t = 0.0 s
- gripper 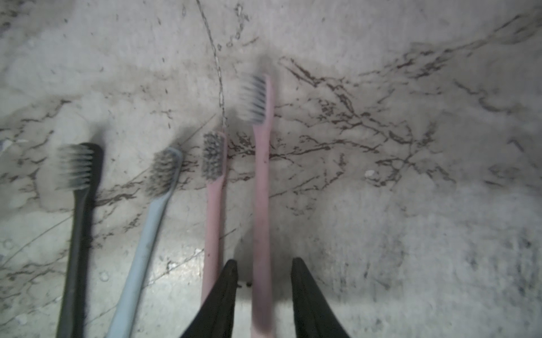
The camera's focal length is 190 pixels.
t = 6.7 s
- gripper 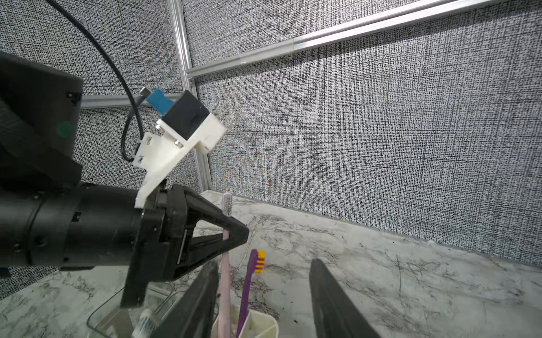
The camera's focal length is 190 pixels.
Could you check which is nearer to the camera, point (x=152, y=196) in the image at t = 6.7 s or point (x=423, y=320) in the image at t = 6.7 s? point (x=152, y=196) in the image at t = 6.7 s
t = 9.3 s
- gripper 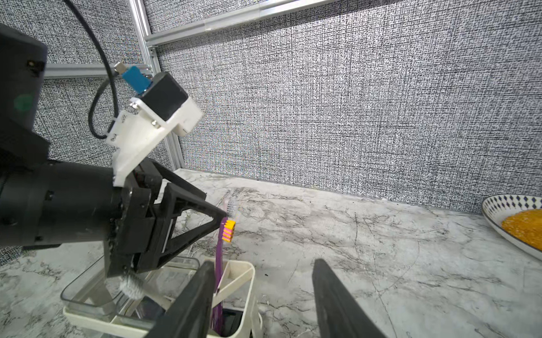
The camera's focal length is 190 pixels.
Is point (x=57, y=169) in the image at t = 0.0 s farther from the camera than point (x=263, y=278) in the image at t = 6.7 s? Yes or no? no
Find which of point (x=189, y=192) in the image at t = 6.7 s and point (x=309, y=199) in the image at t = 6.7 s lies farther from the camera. point (x=309, y=199) in the image at t = 6.7 s
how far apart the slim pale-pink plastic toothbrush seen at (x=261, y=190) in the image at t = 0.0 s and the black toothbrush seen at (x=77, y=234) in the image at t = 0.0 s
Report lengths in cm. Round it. 10 cm
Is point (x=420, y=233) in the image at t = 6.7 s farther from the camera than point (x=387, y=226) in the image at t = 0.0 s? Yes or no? yes
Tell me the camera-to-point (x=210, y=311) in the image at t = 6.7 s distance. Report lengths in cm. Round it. 8 cm
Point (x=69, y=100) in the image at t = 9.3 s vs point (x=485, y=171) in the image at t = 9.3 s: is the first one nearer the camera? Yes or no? no
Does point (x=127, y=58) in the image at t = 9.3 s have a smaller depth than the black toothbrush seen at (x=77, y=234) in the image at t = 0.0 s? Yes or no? no
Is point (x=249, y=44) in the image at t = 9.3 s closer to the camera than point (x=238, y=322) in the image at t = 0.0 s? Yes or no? no
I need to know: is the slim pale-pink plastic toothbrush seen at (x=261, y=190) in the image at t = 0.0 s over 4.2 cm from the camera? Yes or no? yes
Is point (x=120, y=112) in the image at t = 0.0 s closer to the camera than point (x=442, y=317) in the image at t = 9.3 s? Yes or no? yes
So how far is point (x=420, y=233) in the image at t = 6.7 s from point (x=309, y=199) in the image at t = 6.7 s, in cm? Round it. 29 cm
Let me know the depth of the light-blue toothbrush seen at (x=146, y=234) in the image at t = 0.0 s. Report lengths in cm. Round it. 10 cm
